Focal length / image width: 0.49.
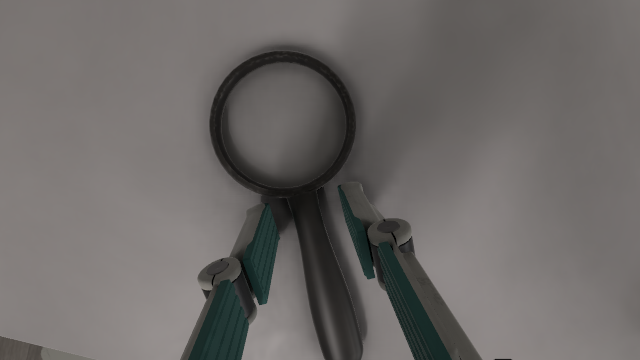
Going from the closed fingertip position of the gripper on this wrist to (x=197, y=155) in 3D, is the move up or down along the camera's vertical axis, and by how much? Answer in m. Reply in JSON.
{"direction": "up", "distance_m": 0.040}

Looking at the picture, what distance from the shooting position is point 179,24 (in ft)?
0.64

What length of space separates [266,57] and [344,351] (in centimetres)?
17.1

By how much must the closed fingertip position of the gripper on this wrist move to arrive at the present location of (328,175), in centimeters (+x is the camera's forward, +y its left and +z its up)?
(1.0, -1.1, 2.7)

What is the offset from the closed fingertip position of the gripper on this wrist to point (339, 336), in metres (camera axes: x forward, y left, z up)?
(0.008, -0.017, -0.062)

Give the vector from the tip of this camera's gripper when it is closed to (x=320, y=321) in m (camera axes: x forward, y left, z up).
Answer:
(0.009, -0.006, -0.055)

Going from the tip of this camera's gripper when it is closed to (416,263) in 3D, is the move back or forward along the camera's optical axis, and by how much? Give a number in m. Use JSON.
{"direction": "back", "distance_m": 0.059}

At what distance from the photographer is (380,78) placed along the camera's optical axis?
19.3cm

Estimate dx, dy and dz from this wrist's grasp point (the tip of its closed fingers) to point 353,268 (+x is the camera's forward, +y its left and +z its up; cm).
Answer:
(2.5, -2.7, -2.9)

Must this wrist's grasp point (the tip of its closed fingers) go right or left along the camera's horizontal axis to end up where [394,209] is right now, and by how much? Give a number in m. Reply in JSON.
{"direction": "right", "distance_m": 0.051}

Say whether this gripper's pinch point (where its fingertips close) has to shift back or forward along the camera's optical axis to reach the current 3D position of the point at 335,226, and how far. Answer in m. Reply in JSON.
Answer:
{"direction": "forward", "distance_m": 0.025}

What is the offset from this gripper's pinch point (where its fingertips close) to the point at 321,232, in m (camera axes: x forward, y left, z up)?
(0.011, -0.007, -0.005)

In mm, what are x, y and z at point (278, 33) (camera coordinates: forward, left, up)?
(193, 25, 88)

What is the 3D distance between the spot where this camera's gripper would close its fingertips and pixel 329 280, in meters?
0.04

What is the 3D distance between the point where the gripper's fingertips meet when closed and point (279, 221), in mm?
31

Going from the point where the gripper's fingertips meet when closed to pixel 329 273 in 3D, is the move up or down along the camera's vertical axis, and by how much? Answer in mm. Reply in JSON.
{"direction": "down", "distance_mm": 28}

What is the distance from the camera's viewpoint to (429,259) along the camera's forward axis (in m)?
0.20

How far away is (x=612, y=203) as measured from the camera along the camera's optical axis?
0.19 meters
